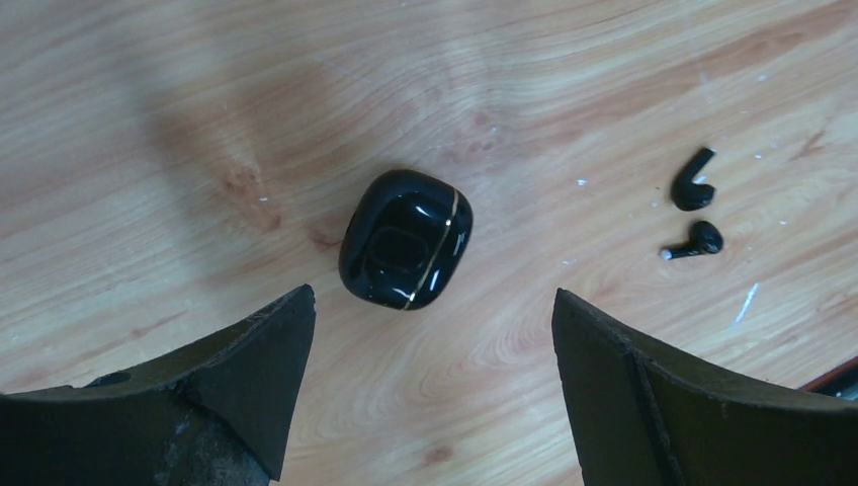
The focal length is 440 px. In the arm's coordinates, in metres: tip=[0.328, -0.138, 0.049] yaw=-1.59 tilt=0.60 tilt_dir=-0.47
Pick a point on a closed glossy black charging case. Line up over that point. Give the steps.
Closed glossy black charging case: pixel (407, 239)
Spot straight below the gripper: (420, 278)
Gap right in the image ~ -0.004 m
Gap up in the image ~ 0.015 m
Image right, in the arm's axes = (cos(yaw), sin(yaw)) = (cos(-1.59), sin(-1.59)) = (-0.019, -1.000)
Image up, in the arm's axes = (-sin(yaw), cos(yaw)) = (1.000, -0.019)
Move = gap right * image right + gap up * image up = -0.004 * (-0.019, -1.000) + 0.015 * (1.000, -0.019) = (0.015, 0.004) m
Target = tip + move = (0.328, -0.138) + (0.015, 0.004) = (0.343, -0.134) m
Length of the move = sqrt(0.015**2 + 0.004**2) = 0.016 m
Already lined up (within 0.02 m)? 0.016 < 0.02, so yes
